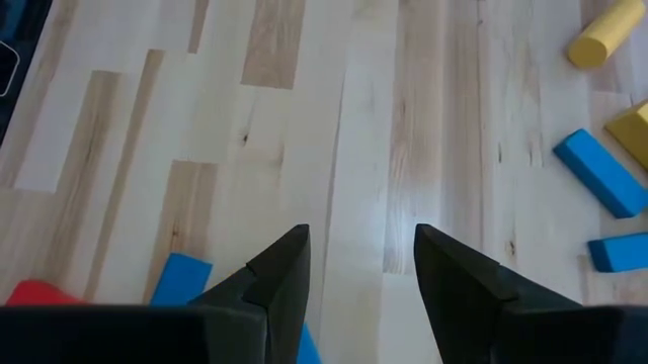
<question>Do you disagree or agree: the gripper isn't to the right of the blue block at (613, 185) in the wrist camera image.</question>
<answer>Agree.</answer>
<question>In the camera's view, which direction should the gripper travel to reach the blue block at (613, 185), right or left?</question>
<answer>Right.</answer>
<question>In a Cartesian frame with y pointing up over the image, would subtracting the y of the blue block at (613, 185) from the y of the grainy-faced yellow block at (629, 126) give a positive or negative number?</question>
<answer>Positive.</answer>
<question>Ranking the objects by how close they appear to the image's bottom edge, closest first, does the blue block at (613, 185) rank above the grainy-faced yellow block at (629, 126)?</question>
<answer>Yes.</answer>
